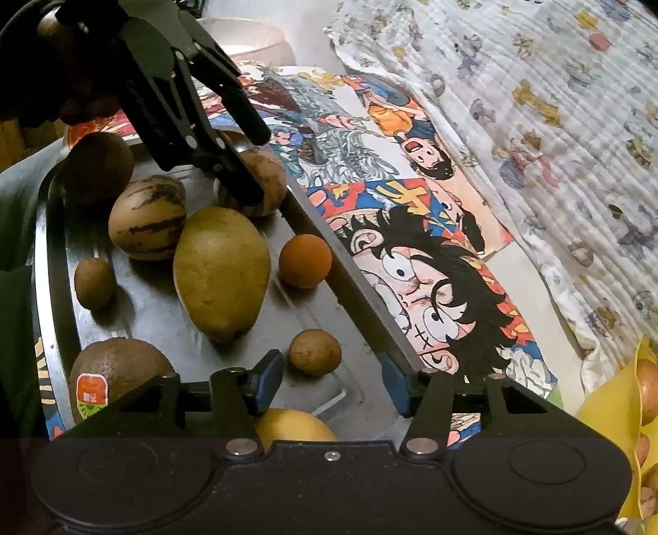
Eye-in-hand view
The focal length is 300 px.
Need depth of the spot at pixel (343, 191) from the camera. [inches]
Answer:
11 in
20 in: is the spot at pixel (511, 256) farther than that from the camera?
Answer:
no
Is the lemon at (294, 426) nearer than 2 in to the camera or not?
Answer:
no
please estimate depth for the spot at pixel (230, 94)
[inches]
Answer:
7 in
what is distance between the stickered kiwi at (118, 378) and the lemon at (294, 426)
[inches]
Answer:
3 in
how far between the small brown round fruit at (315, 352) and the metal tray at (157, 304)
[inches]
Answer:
4 in
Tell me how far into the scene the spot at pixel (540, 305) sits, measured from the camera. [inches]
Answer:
12 in
